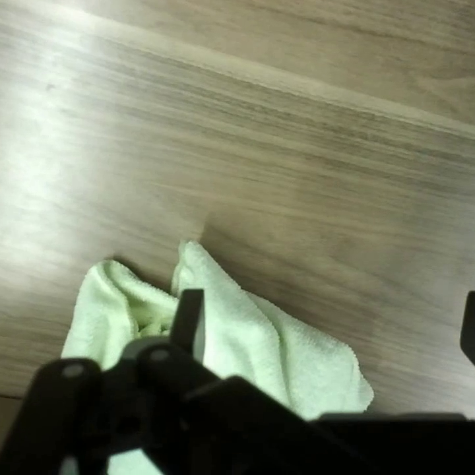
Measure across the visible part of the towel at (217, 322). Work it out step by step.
Physical span ≈ 17.5 cm
Edges: (80, 288), (355, 356)
Span in pixels = √((355 − 80)² + (356 − 288)²) = 283 px
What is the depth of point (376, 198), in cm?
32.6
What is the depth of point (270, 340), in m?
0.269
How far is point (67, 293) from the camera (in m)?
0.325
